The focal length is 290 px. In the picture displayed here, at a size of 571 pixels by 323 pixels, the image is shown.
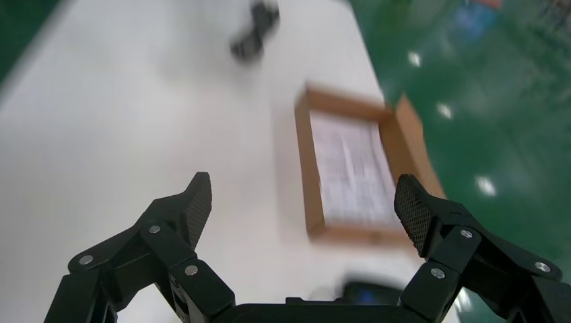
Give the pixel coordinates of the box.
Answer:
(307, 167)

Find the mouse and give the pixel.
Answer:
(370, 294)

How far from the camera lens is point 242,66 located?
0.527m

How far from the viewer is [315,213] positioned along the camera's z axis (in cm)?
38.3
